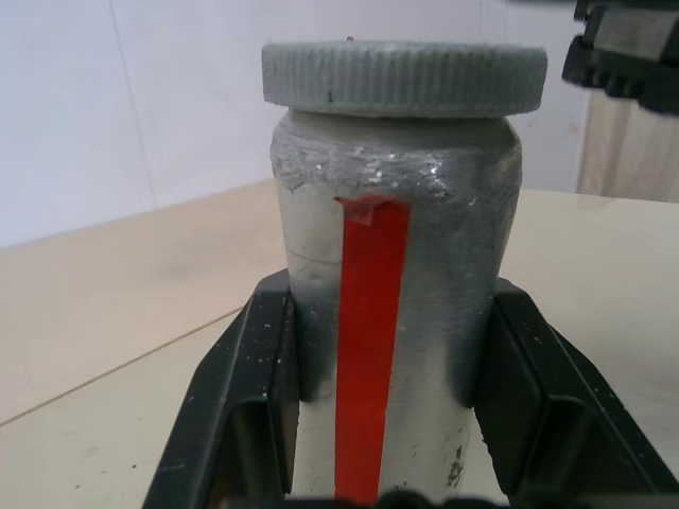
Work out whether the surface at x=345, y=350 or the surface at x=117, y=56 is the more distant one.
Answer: The surface at x=117, y=56
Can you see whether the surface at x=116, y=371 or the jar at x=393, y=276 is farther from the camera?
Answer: The surface at x=116, y=371
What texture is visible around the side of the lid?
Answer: The side of the lid has fine vertical ridges.
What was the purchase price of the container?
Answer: The photo cannot show that.
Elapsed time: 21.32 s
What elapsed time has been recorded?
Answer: The recorded elapsed time is 21.32 s.
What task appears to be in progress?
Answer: Gripping a lidded container
